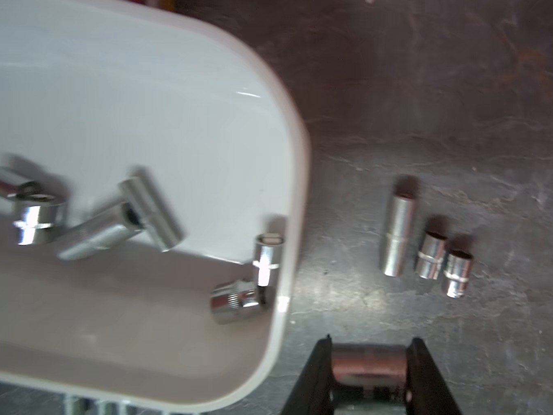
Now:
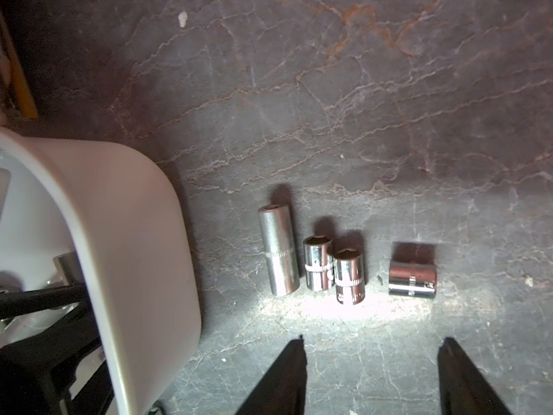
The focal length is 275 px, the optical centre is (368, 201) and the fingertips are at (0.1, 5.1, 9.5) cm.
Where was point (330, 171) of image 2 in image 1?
[459, 178]
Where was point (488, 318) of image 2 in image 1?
[542, 327]
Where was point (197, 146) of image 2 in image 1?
[341, 118]
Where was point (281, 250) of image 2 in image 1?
[403, 236]
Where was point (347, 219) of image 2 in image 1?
[459, 223]
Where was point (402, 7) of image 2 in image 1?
out of view
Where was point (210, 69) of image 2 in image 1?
[381, 51]
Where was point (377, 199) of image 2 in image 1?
[490, 213]
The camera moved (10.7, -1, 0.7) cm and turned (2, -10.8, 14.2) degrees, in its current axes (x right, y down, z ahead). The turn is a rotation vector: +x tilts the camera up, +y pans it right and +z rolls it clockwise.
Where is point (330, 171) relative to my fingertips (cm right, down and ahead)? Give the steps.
Match in image 1: (459, 178)
Lens distortion: small
Without the rotation = (459, 178) rotated by (-2, 10.8, -14.2) degrees = (512, 156)
Shift in x = 512 - 330 = 182 px
Pixels from centre = 512 - 368 = 144 px
Depth = (focal length * move right - pixels from centre * move ahead) / shift = (275 * 10.7 - 144 * 0.7) / 182 = (2942.5 - 100.8) / 182 = 2841.7 / 182 = 15.6 cm
Right of the camera = (x - centre x) * depth / focal length = (330 - 368) * 15.6 / 275 = -2.2 cm
Down from the camera = (y - centre y) * depth / focal length = (171 - 201) * 15.6 / 275 = -1.7 cm
Offset = (right, down, depth) - fingertips = (-2.2, -1.7, 15.6) - (0.1, 5.1, 9.5) = (-2.3, -6.8, 6.1) cm
Is that point where the fingertips would close? no
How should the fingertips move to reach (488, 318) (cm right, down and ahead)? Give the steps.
Match in image 1: (542, 327)
Lens distortion: small
Without the rotation = (542, 327) rotated by (-2, 10.8, -14.2) degrees = (663, 299)
Shift in x = 663 - 488 = 175 px
Pixels from centre = 663 - 368 = 295 px
Depth = (focal length * move right - pixels from centre * move ahead) / shift = (275 * 10.7 - 295 * 0.7) / 175 = (2942.5 - 206.5) / 175 = 2736 / 175 = 15.6 cm
Right of the camera ~ 6.8 cm
Down from the camera ~ 6.2 cm
Offset = (right, down, depth) - fingertips = (6.8, 6.2, 15.6) - (0.1, 5.1, 9.5) = (6.7, 1.1, 6.1) cm
Is that point where the fingertips would close? no
